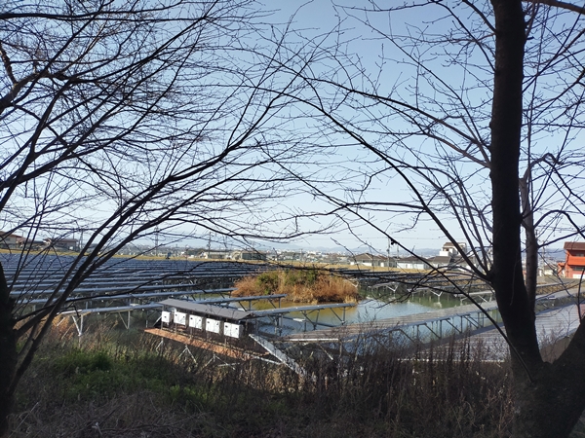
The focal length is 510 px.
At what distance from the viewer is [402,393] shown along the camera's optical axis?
4.93 metres

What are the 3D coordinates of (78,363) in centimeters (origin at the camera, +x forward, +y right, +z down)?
(554, -231, 157)

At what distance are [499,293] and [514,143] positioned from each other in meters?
0.65

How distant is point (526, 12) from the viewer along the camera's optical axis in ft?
8.48

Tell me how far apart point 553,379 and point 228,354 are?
4271mm

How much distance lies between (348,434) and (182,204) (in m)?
2.80

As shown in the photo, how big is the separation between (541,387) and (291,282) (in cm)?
1225

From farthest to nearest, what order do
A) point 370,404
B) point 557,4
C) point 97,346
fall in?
point 97,346 → point 370,404 → point 557,4

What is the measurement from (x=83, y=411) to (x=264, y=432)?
144 cm

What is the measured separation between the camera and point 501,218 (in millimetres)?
2201

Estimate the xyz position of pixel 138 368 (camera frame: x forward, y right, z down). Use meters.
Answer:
(5.85, -1.75, 1.71)

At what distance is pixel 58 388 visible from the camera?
183 inches

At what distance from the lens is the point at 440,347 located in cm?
581

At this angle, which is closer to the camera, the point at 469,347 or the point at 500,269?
the point at 500,269

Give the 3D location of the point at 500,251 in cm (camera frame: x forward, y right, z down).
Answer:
(220, 89, 14)

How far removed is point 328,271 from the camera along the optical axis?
2.44 meters

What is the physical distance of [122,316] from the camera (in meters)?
9.40

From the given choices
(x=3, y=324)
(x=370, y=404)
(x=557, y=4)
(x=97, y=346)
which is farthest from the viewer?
(x=97, y=346)

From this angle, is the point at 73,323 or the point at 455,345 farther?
the point at 73,323

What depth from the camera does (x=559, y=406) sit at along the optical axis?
2043 millimetres

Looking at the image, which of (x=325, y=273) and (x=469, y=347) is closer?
(x=325, y=273)

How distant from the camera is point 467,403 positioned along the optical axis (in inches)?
193

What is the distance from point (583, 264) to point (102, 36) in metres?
2.82
